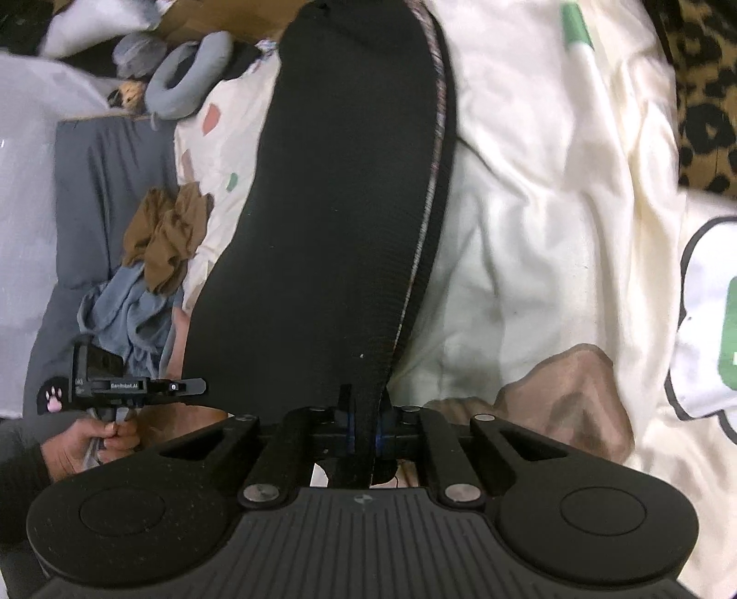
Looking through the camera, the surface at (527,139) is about 6.3 inches away.
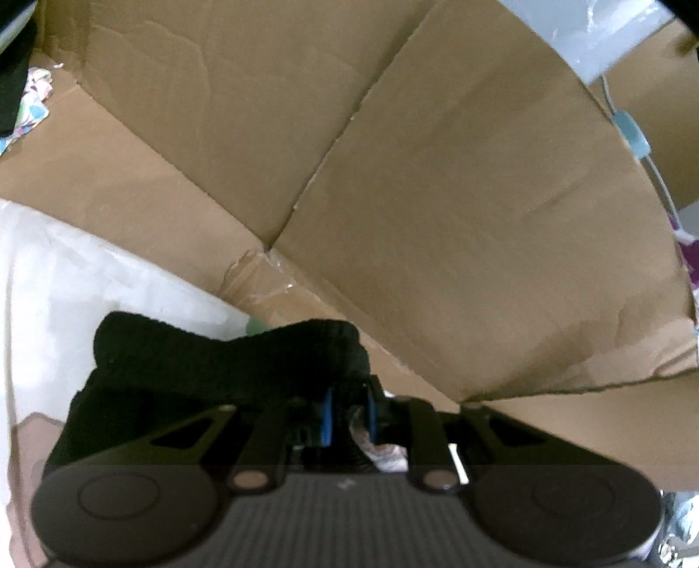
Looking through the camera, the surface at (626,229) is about 4.2 inches away.
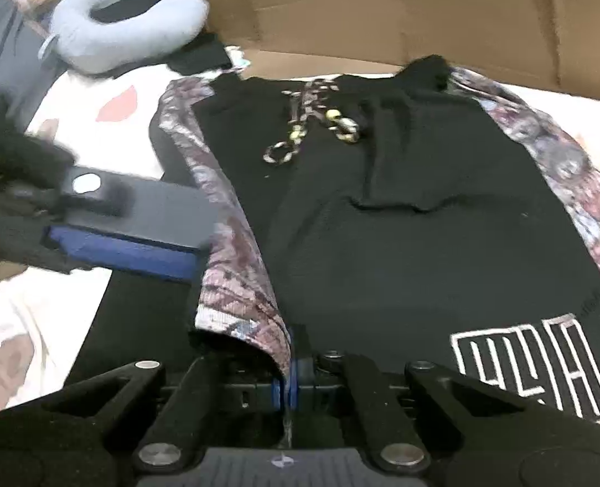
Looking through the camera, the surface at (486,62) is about 16.0 inches away.
